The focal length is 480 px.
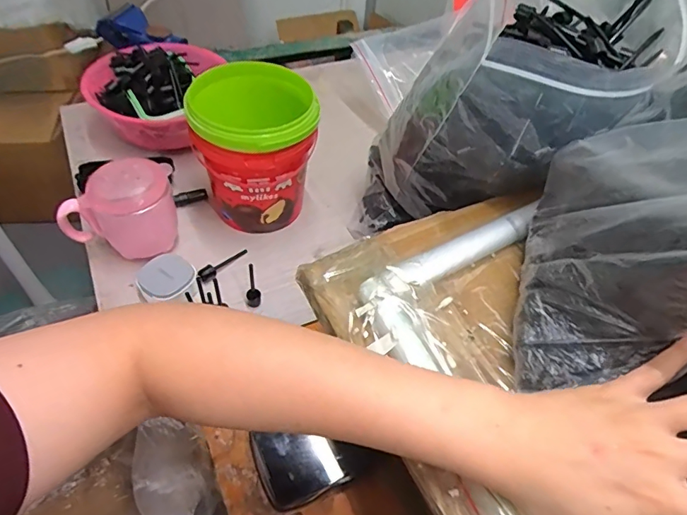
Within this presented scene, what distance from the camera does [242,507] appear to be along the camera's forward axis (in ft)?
1.25

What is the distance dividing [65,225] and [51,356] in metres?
0.32

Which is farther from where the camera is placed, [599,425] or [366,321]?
[366,321]

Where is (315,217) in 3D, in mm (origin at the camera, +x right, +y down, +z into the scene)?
(-35, -50, 597)

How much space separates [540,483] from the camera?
23.5 centimetres

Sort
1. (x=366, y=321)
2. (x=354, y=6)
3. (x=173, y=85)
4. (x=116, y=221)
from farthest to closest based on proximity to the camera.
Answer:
(x=354, y=6)
(x=173, y=85)
(x=116, y=221)
(x=366, y=321)

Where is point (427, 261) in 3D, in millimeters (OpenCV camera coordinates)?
(65, 3, 368)

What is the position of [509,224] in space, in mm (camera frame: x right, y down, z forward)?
(139, -28, 397)

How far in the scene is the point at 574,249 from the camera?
305 millimetres

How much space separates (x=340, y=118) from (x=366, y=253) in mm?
448

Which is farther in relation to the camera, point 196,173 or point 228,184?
point 196,173

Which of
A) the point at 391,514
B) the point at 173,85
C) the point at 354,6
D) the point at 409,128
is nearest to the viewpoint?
the point at 391,514

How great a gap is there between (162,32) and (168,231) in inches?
15.68

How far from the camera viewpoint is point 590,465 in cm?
23.3

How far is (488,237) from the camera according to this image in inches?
15.32

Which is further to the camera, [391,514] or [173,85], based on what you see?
[173,85]

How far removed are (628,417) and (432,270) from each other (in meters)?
0.16

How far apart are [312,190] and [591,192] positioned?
1.191 ft

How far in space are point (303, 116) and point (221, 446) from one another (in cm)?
31.7

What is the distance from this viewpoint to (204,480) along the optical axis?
65.1 centimetres

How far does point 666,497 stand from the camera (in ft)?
0.73

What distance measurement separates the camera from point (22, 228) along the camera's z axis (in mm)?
1360

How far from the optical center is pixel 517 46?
0.37 m
